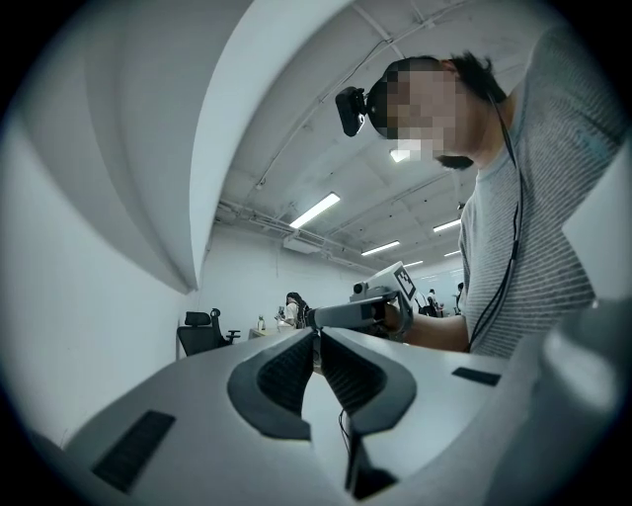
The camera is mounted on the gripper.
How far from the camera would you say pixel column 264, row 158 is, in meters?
1.955 m

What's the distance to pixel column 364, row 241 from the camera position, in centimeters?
475.3 cm

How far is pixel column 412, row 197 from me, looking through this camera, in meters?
2.811 m

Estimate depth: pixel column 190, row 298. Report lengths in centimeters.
205.2 cm

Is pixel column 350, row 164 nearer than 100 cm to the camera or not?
no

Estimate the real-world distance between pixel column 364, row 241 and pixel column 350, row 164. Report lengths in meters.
2.993 m

